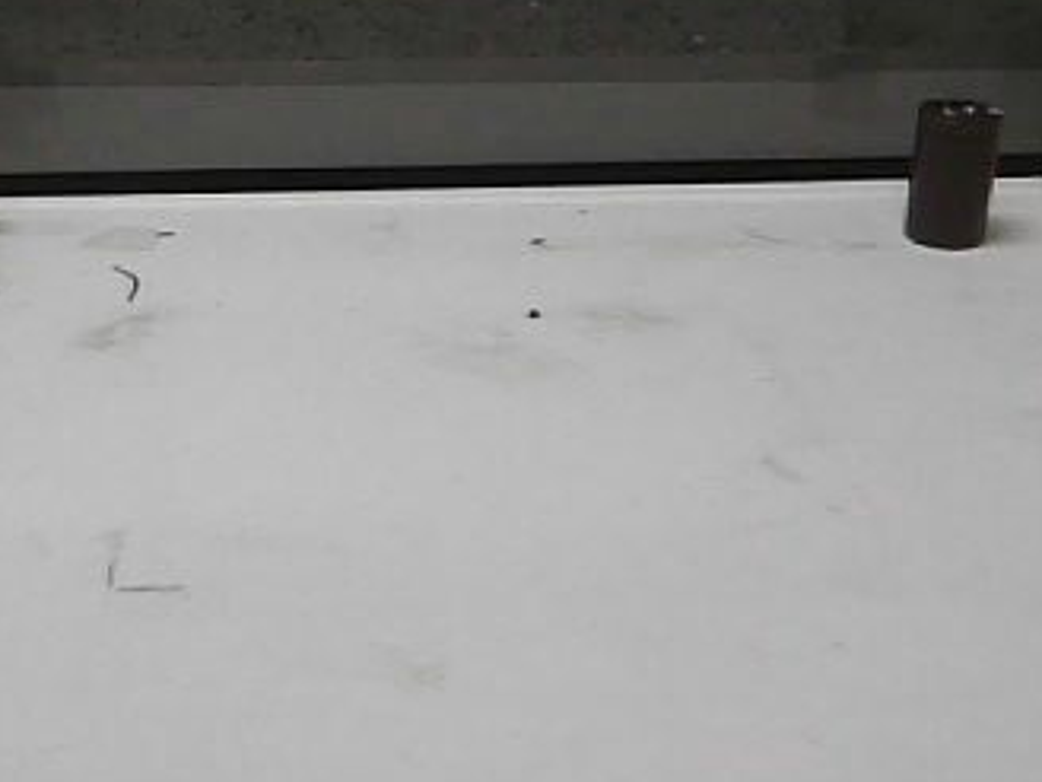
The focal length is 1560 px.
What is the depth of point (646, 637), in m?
0.382
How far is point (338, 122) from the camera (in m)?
0.661
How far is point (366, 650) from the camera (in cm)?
38.1
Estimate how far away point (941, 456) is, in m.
0.458
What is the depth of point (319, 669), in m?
0.374
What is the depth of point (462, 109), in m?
0.661
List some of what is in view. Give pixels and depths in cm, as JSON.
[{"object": "dark brown cylindrical coupling", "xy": [951, 176], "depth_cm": 57.7}]
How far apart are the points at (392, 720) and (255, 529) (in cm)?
9.0
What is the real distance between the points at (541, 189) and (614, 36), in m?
0.073
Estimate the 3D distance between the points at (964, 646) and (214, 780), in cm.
18.1
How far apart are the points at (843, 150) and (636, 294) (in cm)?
15.5
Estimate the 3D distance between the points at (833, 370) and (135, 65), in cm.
30.7
